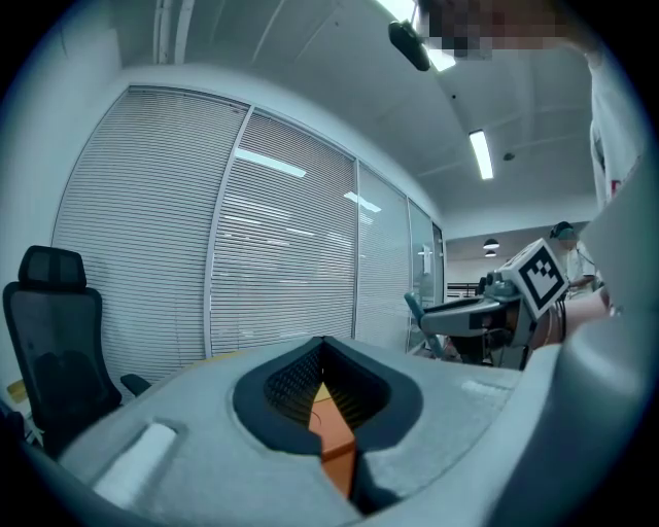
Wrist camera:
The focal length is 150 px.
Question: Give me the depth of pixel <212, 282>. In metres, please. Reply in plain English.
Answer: From the lens, pixel <212, 282> is about 0.72 m away.

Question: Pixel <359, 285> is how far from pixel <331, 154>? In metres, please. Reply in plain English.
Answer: The estimated distance from pixel <359, 285> to pixel <331, 154> is 1.25 m.

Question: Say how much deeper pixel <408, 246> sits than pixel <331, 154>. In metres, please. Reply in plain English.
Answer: Relative to the camera, pixel <408, 246> is deeper than pixel <331, 154> by 0.75 m.

